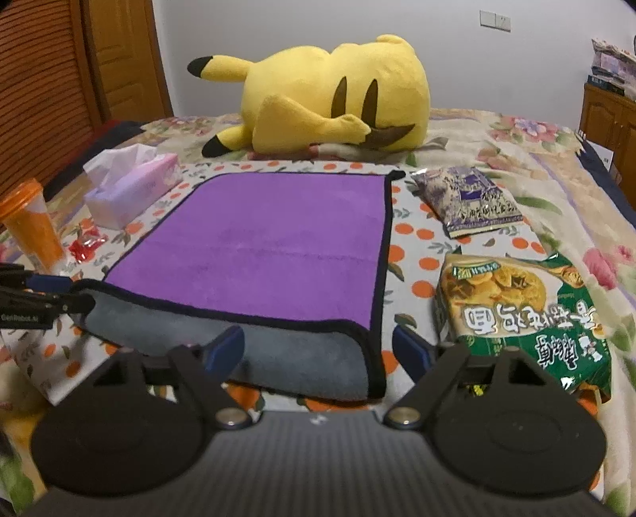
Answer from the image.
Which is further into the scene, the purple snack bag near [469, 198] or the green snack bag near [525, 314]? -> purple snack bag
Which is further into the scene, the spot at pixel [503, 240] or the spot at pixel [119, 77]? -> spot at pixel [119, 77]
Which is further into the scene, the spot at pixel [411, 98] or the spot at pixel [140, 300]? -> spot at pixel [411, 98]
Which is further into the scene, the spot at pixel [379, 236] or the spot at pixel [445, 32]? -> spot at pixel [445, 32]
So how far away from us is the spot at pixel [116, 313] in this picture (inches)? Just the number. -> 8.3
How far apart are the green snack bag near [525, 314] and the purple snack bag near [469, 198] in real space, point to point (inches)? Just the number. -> 7.1
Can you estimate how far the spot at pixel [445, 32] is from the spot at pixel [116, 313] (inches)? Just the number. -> 65.5
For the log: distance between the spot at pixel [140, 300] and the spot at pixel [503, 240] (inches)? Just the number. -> 14.8
